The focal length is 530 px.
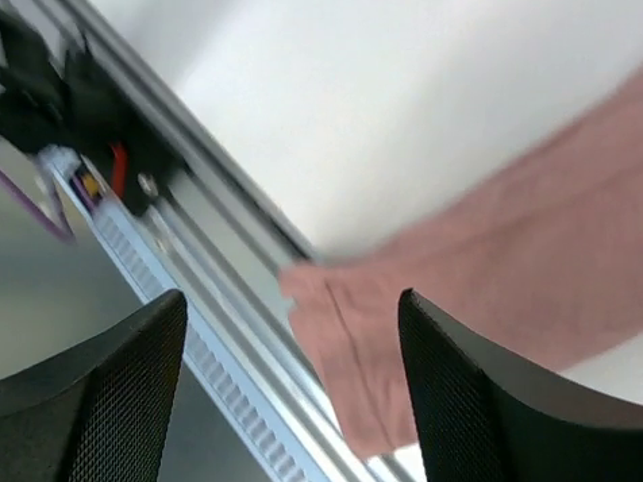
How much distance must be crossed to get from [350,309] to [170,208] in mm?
191

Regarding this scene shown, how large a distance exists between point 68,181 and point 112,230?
3.27 inches

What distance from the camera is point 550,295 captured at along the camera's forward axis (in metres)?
0.307

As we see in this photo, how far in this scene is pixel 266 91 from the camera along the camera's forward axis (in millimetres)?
419

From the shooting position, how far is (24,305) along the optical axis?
20.65 inches

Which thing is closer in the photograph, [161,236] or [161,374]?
[161,374]

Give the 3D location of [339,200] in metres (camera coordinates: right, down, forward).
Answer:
(0.013, -0.030, 0.385)

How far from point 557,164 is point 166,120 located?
1.041ft

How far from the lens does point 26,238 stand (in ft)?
1.749

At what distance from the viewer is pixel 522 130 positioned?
331 millimetres

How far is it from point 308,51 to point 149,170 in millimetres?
171

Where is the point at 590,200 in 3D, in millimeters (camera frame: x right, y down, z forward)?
(153, -23, 302)

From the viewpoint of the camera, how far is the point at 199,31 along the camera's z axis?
0.455m

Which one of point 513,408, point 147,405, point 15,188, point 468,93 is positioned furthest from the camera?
point 15,188

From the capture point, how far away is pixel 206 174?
0.435 m

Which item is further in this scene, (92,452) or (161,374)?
(161,374)

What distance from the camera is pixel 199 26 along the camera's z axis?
0.456 meters

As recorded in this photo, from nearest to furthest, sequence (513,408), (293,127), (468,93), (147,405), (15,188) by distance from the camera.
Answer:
(513,408) → (147,405) → (468,93) → (293,127) → (15,188)

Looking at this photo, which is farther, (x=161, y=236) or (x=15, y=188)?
(x=15, y=188)

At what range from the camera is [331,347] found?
1.159 feet

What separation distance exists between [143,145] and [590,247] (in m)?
0.358

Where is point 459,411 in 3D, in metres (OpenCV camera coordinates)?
(0.025, 0.031, 0.097)

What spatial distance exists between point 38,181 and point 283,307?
12.41 inches
